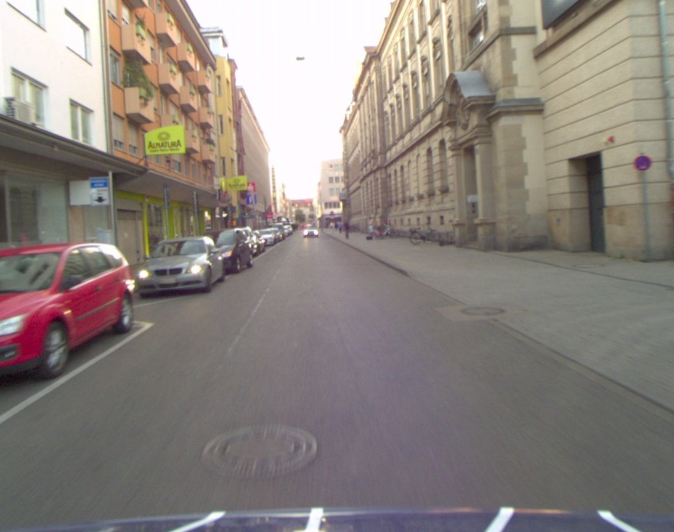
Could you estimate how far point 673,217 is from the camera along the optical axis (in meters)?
14.6

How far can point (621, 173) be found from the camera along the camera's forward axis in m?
15.3

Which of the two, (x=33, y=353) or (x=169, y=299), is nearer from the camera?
(x=33, y=353)

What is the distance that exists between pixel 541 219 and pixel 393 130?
3019 centimetres

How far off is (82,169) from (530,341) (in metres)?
16.6

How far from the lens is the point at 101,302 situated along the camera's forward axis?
7.74m

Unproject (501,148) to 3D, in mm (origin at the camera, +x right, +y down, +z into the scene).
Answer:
(5929, -4312, 20298)

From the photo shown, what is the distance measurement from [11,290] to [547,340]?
727cm

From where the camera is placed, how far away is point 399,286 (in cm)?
1431

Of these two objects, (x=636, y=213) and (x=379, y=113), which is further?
(x=379, y=113)

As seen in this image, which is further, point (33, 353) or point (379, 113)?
point (379, 113)

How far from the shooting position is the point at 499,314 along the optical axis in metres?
9.49

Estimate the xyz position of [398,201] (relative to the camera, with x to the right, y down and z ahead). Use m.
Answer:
(5.20, -5.57, 47.48)

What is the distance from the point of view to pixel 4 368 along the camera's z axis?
5.51 meters

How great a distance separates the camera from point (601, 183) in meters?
17.7

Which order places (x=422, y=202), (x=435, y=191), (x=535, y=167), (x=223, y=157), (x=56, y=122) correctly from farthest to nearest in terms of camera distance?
(x=223, y=157)
(x=422, y=202)
(x=435, y=191)
(x=535, y=167)
(x=56, y=122)

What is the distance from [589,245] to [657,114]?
5233mm

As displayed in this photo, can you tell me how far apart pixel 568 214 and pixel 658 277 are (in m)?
6.30

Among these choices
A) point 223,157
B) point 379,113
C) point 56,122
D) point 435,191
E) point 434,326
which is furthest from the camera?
point 379,113

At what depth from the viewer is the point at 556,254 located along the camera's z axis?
1890cm

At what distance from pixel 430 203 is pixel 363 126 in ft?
113

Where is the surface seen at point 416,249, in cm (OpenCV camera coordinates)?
(384, -87, 2726)

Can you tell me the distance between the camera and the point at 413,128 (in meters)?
39.4
